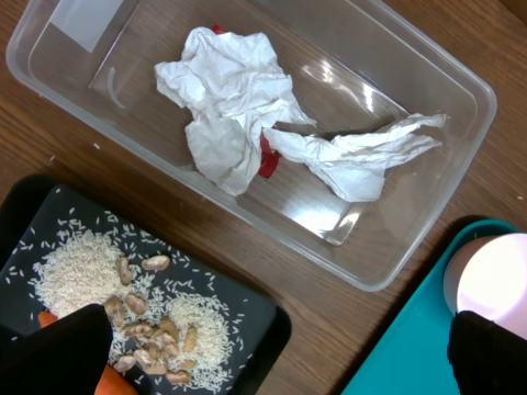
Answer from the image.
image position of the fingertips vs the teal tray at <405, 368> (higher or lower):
Higher
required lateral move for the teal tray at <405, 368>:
Right
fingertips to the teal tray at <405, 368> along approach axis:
19.5 centimeters
